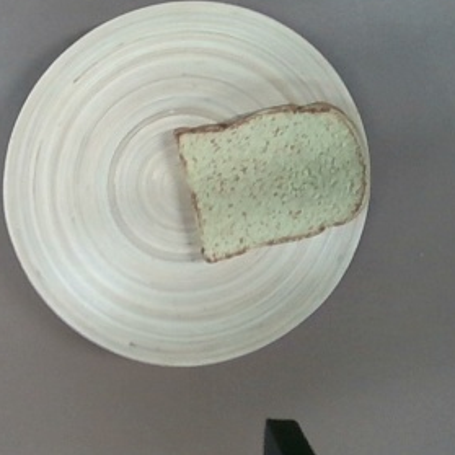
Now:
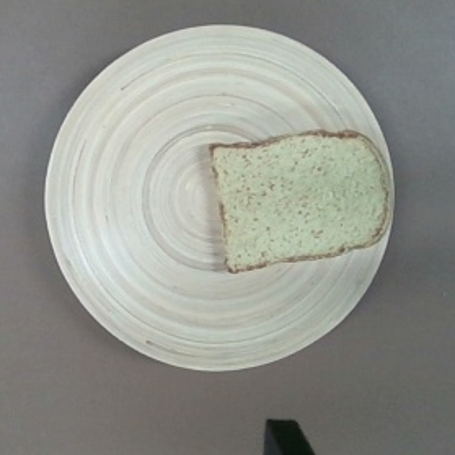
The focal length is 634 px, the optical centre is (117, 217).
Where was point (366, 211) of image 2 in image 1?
[344, 186]
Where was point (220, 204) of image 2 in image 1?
[192, 193]
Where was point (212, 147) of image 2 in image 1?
[178, 133]
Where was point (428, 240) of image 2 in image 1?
[403, 204]
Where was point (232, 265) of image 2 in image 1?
[210, 254]
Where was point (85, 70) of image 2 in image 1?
[30, 62]
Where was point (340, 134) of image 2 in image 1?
[311, 108]
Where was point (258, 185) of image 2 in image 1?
[230, 169]
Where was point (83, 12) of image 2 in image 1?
out of view
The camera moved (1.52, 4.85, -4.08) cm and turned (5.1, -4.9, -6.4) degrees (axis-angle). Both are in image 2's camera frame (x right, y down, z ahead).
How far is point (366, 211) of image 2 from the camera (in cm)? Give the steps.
Same point in image 1: (344, 186)
Lens distortion: small
Corrected for the turn = (344, 186) rotated by (-5.1, 4.9, 6.4) degrees = (407, 272)
Parallax in y = 272 - 211 = 61 px
Pixels from centre = 272 - 217 = 55 px
Depth = (focal length * move down - pixels from centre * move ahead) / parallax = (634 * 4.85 - 55 * (-4.08)) / 61 = (3074.9 - (-224.4)) / 61 = 3299.3 / 61 = 54.1 cm
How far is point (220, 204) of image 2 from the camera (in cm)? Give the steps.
Same point in image 1: (192, 193)
Lens distortion: small
Corrected for the turn = (192, 193) rotated by (-5.1, 4.9, 6.4) degrees = (247, 261)
Parallax in y = 261 - 204 = 57 px
Pixels from centre = 261 - 217 = 44 px
Depth = (focal length * move down - pixels from centre * move ahead) / parallax = (634 * 4.85 - 44 * (-4.08)) / 57 = (3074.9 - (-179.52)) / 57 = 3254.42 / 57 = 57.1 cm
